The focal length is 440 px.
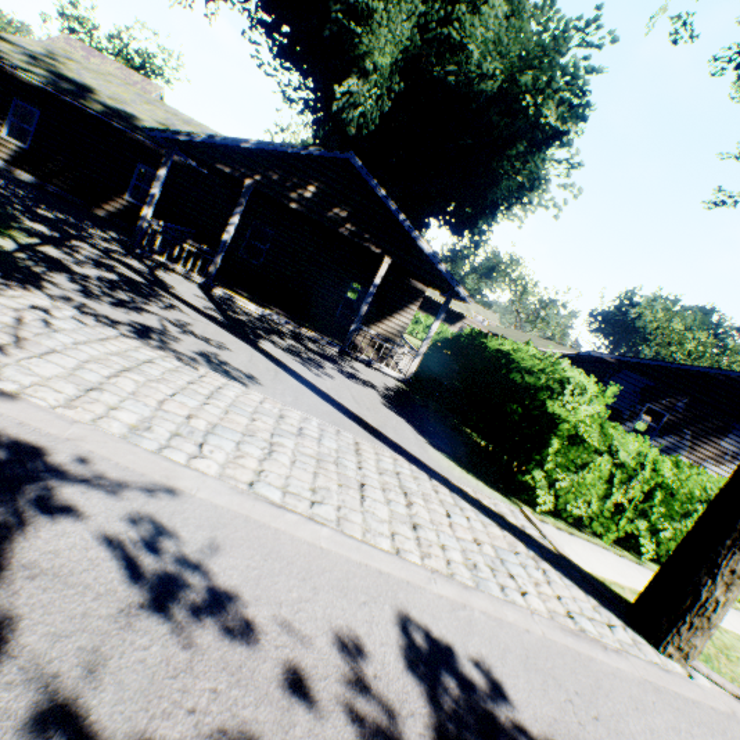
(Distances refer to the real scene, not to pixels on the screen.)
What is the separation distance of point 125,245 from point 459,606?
49.7 ft

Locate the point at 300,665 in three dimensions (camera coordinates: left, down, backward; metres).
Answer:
(0.48, 2.05, -3.07)

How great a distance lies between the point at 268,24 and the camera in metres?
29.6

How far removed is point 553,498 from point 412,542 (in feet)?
16.1

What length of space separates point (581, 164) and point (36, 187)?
3125cm

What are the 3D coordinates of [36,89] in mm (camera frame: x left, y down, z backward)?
(13045, -10976, -17489)

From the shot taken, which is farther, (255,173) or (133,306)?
(255,173)

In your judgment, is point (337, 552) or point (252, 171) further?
point (252, 171)

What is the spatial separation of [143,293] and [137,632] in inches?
361

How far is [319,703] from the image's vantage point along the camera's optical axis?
2885mm

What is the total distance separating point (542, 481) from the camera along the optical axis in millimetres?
8624

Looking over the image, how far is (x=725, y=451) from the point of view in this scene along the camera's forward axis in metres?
19.6

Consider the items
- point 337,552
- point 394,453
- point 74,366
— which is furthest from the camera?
point 394,453

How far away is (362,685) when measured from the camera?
317 centimetres

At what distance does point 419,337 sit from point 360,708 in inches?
1557

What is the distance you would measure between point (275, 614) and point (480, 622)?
228 centimetres

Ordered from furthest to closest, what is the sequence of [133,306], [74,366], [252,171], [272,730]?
[252,171] → [133,306] → [74,366] → [272,730]

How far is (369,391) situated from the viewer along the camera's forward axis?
474 inches

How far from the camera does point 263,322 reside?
1403 centimetres

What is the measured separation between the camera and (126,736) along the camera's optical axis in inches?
88.0

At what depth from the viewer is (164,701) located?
2.46m

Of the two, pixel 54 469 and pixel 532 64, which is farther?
pixel 532 64

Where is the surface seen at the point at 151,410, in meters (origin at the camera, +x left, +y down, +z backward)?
(2.59, 0.49, -5.29)
